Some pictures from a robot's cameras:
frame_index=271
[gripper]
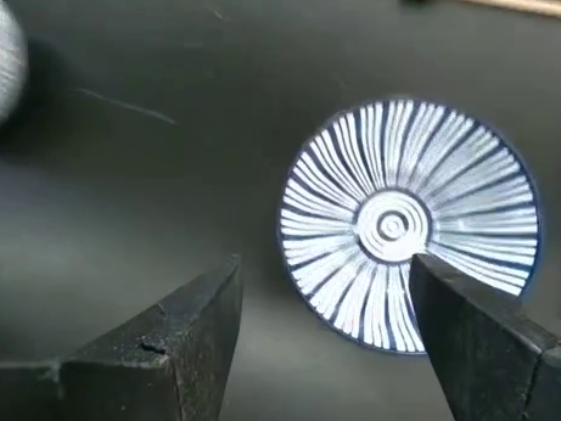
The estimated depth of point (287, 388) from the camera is 0.23 m.
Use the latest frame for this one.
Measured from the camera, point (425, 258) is 0.10 m away.
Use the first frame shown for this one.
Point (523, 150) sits 0.24 m from the camera.
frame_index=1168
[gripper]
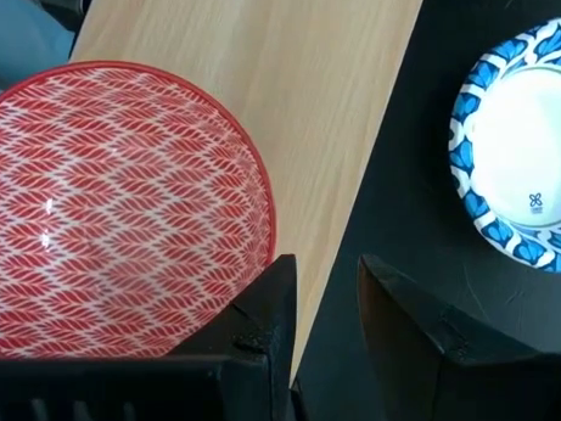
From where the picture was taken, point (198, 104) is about 0.15 m away.
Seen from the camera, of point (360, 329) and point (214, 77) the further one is point (360, 329).
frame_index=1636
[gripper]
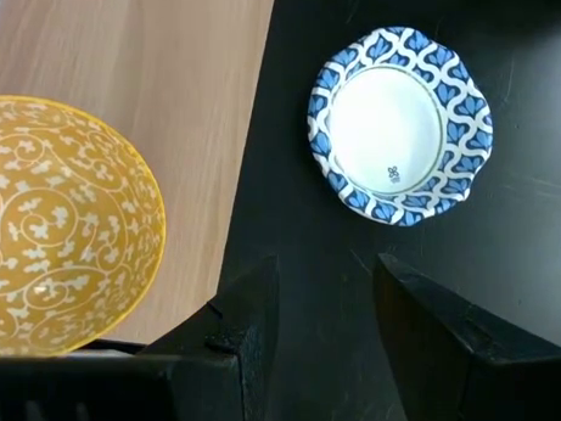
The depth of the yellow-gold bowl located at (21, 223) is 0.22 m.
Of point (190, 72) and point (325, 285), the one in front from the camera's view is point (190, 72).
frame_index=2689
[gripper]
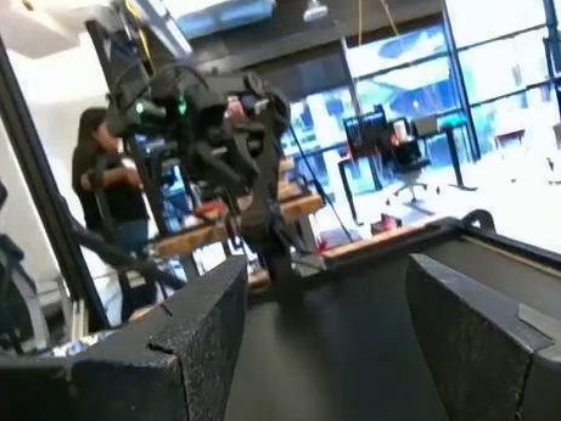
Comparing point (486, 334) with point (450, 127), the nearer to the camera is point (486, 334).
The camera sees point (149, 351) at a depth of 0.06 m.
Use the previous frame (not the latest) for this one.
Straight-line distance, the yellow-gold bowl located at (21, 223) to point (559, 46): 0.55 m.
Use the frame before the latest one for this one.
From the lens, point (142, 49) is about 0.32 m away.
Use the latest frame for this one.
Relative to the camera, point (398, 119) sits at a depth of 4.13 m.
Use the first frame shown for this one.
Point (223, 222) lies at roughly 0.25 m from the camera.
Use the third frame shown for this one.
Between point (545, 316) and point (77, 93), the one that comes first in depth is point (77, 93).
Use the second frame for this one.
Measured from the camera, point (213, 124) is 0.15 m away.
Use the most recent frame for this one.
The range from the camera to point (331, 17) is 4.29 m.
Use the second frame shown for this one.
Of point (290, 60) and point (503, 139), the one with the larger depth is point (503, 139).
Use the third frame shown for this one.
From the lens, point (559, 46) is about 0.44 m away.
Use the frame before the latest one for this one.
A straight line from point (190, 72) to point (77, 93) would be 0.09 m long.
